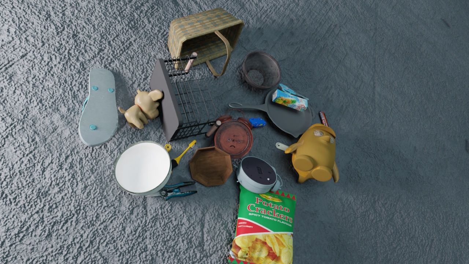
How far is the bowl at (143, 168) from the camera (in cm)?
91.6
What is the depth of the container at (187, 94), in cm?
99.9
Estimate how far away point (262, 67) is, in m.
1.164
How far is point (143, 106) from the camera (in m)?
0.924
